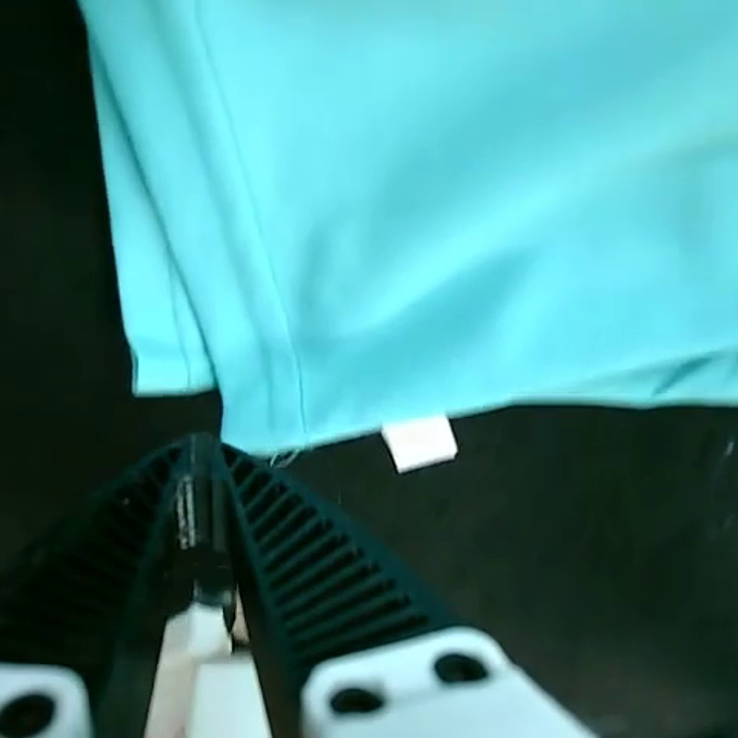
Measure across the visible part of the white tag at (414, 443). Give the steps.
Real size ~ 1.7 cm
Opposite edges: (389, 451), (453, 433)
Size in the image = sqrt((453 - 389)**2 + (451 - 433)**2) = 66 px
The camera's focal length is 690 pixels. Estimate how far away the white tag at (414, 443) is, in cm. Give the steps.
Distance = focal length * real size / size in the image = 690 * 1.7 / 66 = 17.8 cm
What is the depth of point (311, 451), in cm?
18.6
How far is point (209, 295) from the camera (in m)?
0.17
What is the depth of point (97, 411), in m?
0.19
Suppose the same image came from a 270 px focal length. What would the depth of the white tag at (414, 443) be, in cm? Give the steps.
Distance = focal length * real size / size in the image = 270 * 1.7 / 66 = 7.0 cm
